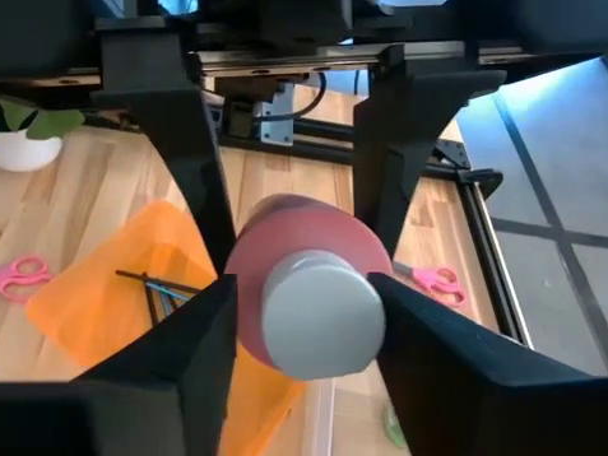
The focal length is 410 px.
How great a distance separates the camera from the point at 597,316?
5.779 ft

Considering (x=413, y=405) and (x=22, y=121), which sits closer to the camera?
(x=413, y=405)

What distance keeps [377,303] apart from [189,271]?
1.420 feet

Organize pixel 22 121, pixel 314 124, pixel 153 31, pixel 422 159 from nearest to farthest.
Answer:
pixel 153 31, pixel 422 159, pixel 22 121, pixel 314 124

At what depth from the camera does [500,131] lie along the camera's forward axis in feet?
7.90

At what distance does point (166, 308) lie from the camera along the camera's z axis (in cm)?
46.0

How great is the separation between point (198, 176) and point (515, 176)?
235.6 cm

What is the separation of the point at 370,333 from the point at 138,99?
84 millimetres

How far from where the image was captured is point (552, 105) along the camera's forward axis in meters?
2.73

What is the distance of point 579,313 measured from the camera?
5.731 feet

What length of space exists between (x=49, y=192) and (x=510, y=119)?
2.59m

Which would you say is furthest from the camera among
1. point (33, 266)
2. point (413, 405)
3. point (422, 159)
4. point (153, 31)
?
point (33, 266)

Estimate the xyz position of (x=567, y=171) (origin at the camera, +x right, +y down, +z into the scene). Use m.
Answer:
(1.408, -0.304, 2.326)

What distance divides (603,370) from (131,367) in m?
1.98

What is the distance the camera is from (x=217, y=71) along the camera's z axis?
0.13m

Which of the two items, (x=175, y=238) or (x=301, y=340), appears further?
(x=175, y=238)

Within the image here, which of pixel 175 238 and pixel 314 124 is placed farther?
pixel 314 124

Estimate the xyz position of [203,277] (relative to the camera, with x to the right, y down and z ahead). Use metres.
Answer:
(-0.122, 0.059, 0.495)

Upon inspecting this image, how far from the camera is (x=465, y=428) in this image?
67 millimetres

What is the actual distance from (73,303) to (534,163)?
241.4 cm

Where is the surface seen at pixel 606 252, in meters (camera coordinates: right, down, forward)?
(1.379, 0.114, 2.004)

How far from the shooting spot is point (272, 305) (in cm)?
9.0

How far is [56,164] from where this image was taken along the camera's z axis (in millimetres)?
537
